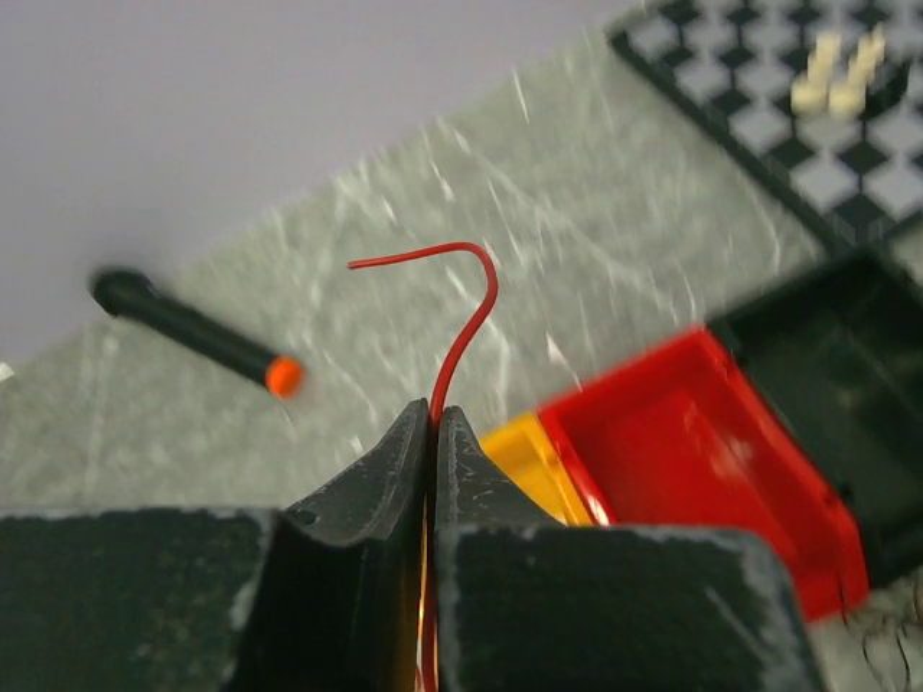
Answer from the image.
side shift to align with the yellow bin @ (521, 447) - Right: 0.045 m
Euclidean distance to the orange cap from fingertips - 0.350 m
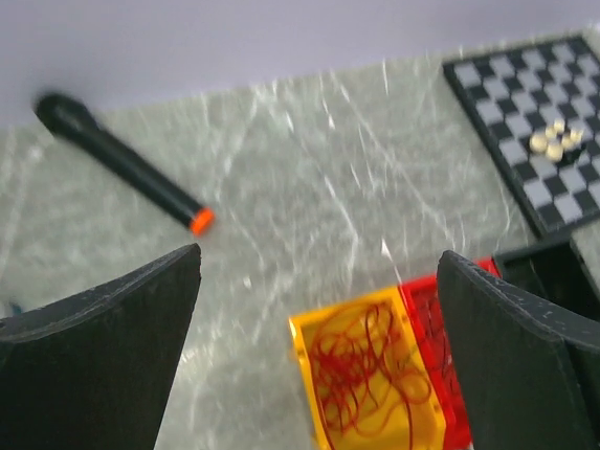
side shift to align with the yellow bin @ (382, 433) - Right: 0.059 m
